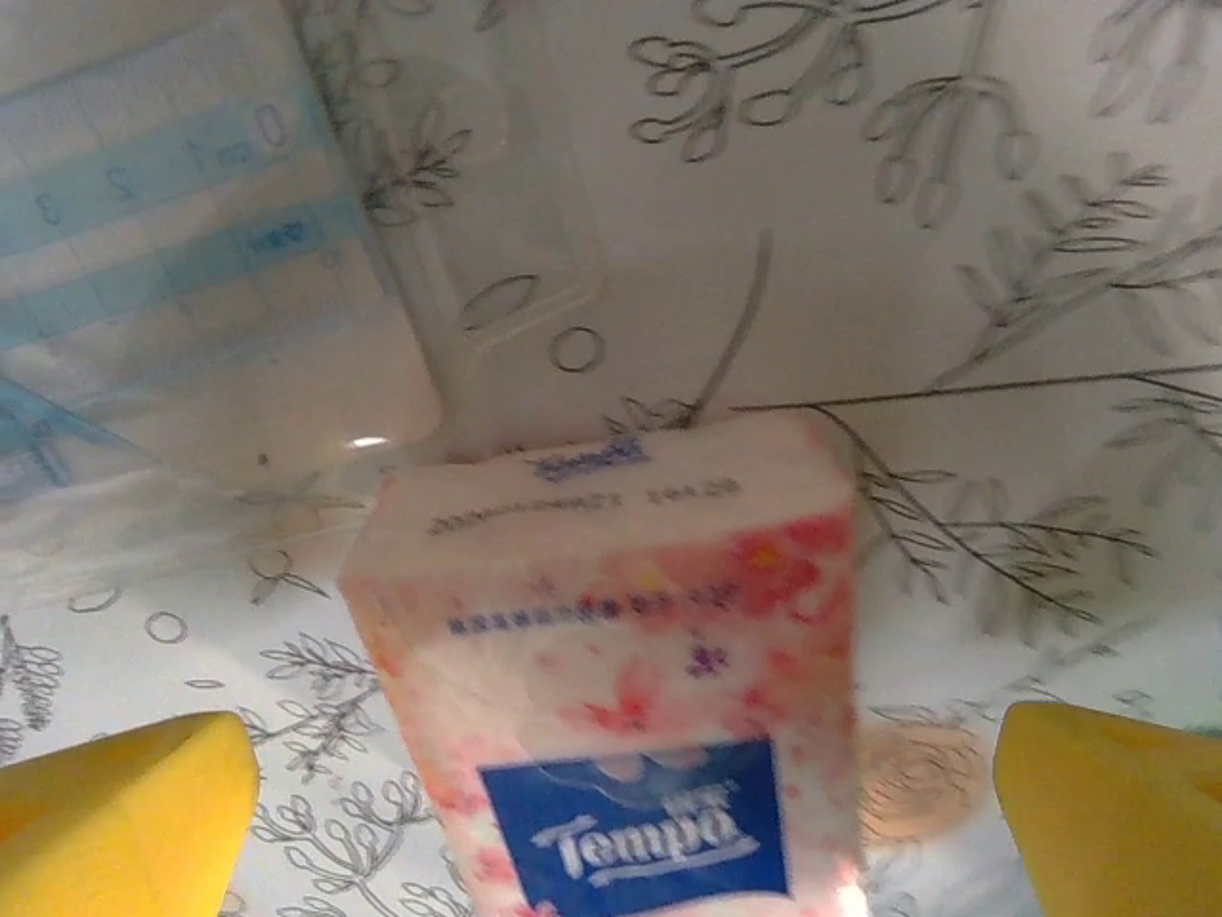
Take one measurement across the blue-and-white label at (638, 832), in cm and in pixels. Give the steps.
Actual size ≈ 3.2 cm
Endpoints: (508, 846), (780, 818)
Apparent size = √((780 - 508)² + (846 - 818)²) = 273 px
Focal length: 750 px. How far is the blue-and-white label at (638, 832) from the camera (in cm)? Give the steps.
Distance from the camera = focal length · actual size / apparent size = 750 · 3.2 / 273 = 8.8 cm
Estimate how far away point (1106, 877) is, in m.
0.075
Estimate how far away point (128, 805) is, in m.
0.071
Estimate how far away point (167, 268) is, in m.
0.091
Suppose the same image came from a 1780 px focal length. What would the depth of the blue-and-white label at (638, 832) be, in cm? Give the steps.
Distance from the camera = focal length · actual size / apparent size = 1780 · 3.2 / 273 = 20.9 cm
